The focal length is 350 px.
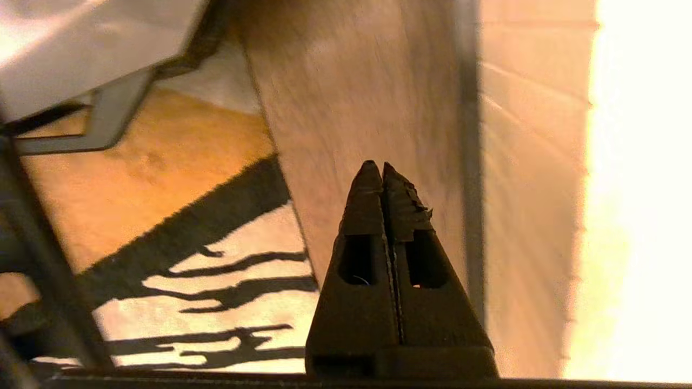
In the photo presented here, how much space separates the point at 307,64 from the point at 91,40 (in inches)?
10.57

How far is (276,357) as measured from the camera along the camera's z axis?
2.446 feet

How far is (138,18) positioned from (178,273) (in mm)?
519

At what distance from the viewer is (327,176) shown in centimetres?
56.3

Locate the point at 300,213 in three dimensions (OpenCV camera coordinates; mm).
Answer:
(-76, 30, 594)

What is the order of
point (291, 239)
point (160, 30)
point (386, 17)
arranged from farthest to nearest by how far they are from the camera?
point (291, 239), point (386, 17), point (160, 30)

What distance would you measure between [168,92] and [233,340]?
510mm

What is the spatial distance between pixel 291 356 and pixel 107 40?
0.661 meters

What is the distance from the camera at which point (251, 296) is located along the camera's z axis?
68.0cm

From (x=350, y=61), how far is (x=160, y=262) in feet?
1.676

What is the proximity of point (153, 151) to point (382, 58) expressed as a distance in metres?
0.391

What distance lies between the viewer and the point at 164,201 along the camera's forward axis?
1.979 ft

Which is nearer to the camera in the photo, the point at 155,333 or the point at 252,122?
the point at 252,122

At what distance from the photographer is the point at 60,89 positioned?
0.996ft

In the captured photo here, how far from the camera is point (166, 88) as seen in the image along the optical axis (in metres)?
0.521

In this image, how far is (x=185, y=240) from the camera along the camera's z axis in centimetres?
63.5

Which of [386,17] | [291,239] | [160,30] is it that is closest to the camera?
[160,30]

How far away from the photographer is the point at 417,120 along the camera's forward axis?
51.3 cm

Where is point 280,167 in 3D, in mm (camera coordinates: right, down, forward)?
(-105, -46, 562)

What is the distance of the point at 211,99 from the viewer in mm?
523

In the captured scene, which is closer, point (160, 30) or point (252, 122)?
point (160, 30)

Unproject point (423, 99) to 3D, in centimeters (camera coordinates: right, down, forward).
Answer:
(11.2, -13.9, 49.9)
